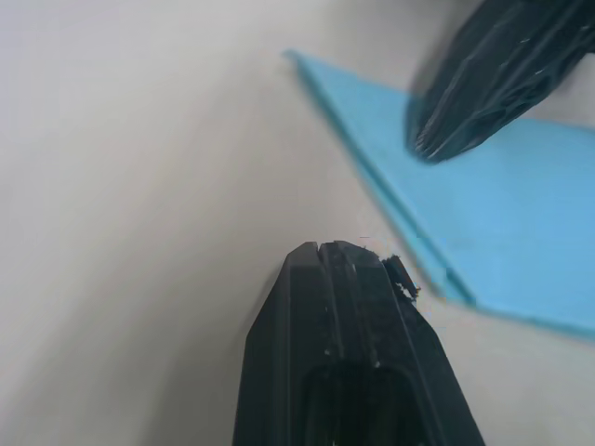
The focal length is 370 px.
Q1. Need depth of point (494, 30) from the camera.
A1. 0.092 m

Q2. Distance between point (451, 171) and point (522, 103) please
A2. 0.025 m

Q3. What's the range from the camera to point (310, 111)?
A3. 0.115 m

